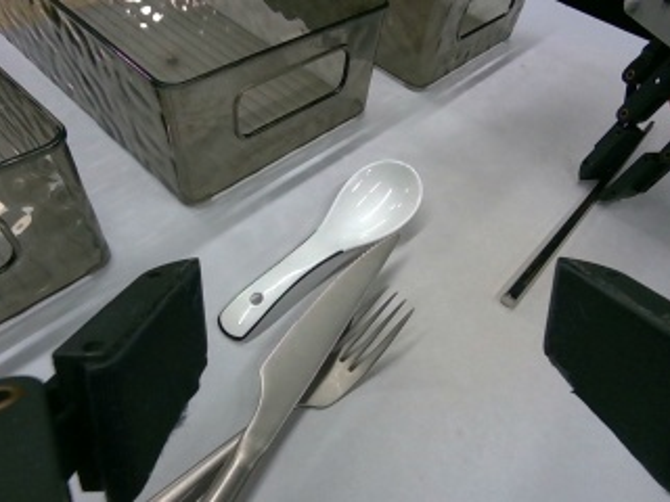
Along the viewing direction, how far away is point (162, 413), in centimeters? 7.8
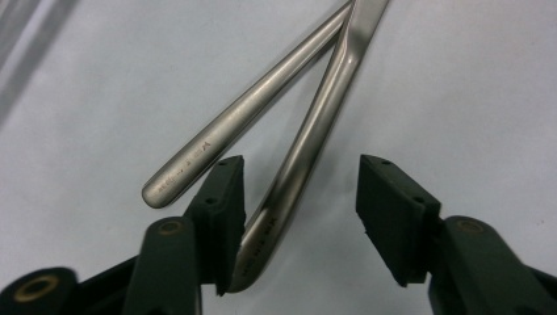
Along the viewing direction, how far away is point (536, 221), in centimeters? 11.6
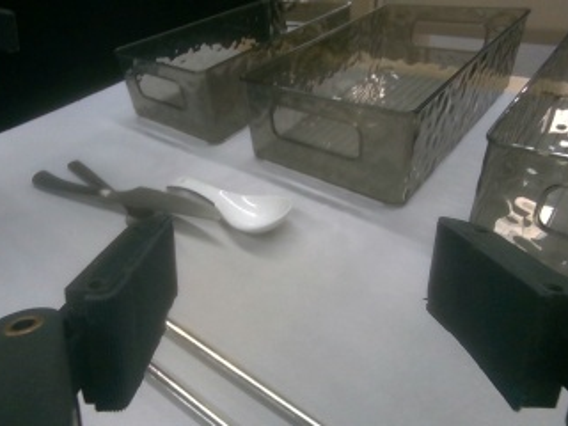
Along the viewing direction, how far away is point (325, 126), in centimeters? 28.6
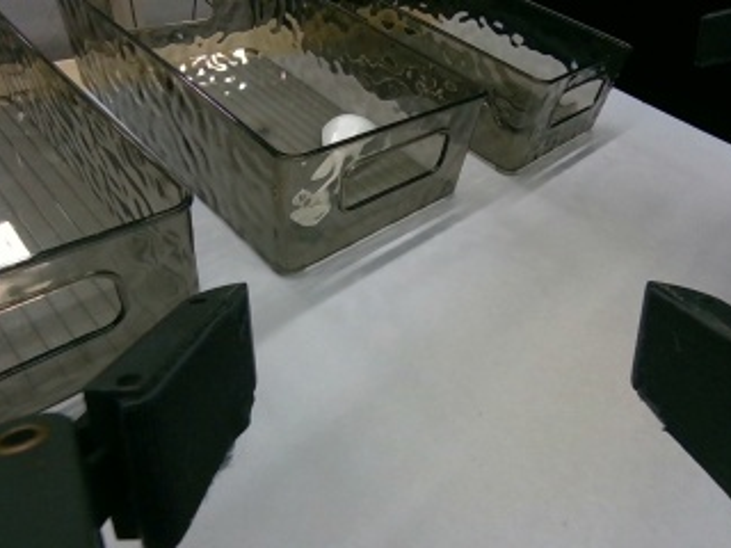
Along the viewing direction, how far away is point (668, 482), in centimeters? 21.4
